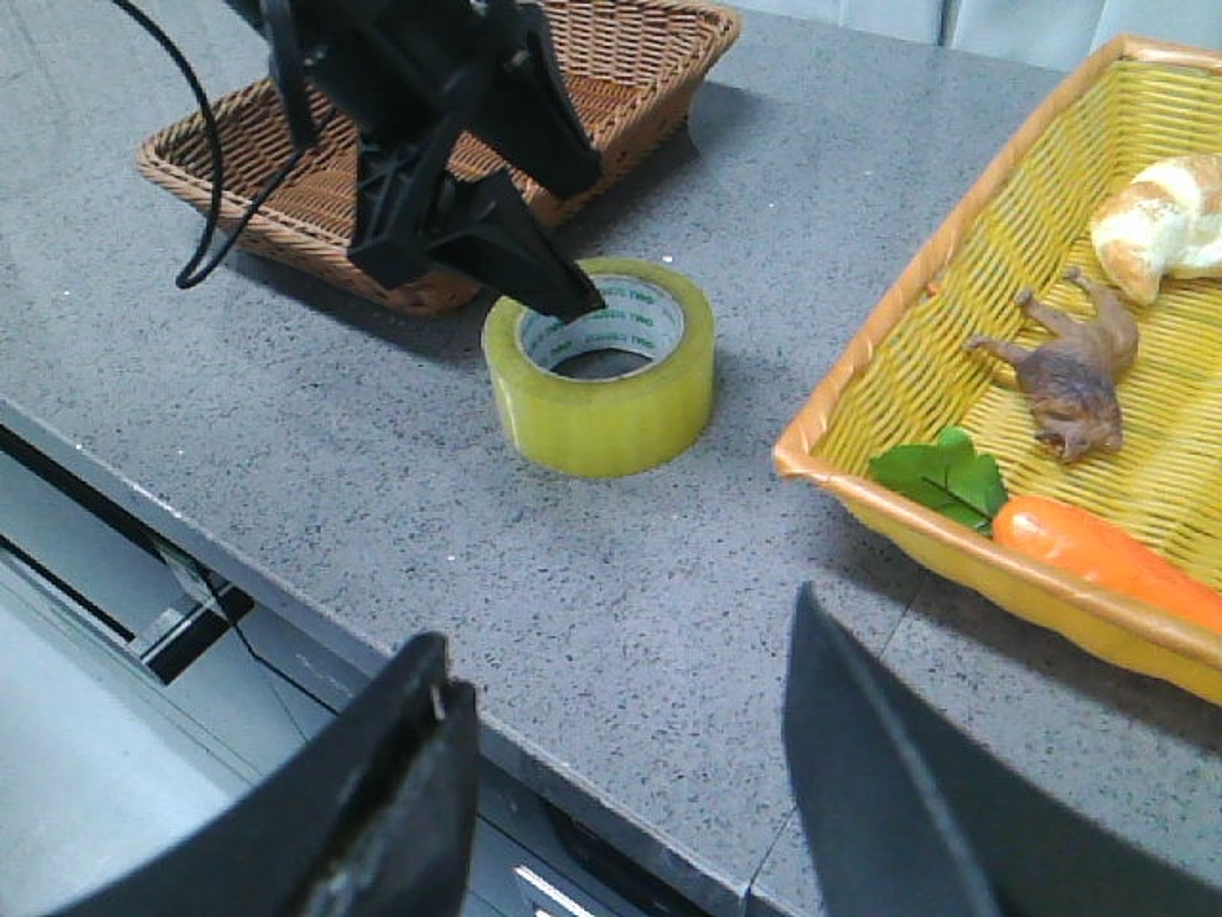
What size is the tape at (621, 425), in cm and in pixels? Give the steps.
Actual span ≈ 10.3 cm
Edges: (489, 367), (711, 367)
Span in pixels = 711 - 489 = 222 px
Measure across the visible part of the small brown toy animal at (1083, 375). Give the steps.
Actual span ≈ 7.5 cm
Edges: (1020, 292), (1122, 426)
Span in pixels = √((1122 - 1020)² + (426 - 292)²) = 168 px
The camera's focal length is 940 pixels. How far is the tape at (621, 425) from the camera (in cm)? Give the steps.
Distance = focal length · actual span / span in pixels = 940 · 10.3 / 222 = 43.6 cm
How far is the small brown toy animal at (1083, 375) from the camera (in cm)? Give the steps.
Distance = focal length · actual span / span in pixels = 940 · 7.5 / 168 = 42.0 cm
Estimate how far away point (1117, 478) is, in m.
0.41
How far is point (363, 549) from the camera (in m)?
0.42
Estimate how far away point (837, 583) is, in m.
0.39
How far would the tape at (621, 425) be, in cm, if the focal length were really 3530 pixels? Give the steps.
Distance = focal length · actual span / span in pixels = 3530 · 10.3 / 222 = 163.8 cm
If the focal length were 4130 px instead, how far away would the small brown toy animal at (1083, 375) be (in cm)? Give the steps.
Distance = focal length · actual span / span in pixels = 4130 · 7.5 / 168 = 184.4 cm
